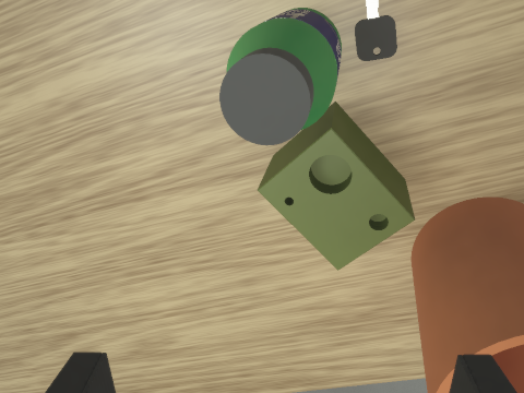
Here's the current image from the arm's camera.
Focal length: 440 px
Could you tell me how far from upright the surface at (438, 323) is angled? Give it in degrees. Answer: 2
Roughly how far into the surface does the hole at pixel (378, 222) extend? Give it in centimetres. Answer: 0.9
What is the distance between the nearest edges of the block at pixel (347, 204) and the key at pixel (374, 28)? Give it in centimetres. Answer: 2.6
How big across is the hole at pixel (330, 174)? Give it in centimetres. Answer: 2.1
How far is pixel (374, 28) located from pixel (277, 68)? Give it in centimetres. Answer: 11.2
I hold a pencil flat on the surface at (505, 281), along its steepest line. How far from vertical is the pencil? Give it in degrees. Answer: 2
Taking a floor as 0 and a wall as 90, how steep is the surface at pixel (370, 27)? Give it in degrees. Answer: 0
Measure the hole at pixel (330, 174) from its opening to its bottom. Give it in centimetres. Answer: 1.1
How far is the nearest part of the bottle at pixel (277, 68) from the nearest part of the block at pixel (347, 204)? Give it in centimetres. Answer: 1.2
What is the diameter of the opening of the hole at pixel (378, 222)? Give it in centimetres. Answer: 1.0
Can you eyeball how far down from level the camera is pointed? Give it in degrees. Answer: 61
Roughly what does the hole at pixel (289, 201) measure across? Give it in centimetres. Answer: 0.5
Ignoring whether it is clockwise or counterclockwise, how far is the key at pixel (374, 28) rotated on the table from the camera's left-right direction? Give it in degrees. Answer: 78
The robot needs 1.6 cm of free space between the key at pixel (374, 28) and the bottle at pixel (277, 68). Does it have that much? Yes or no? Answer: no
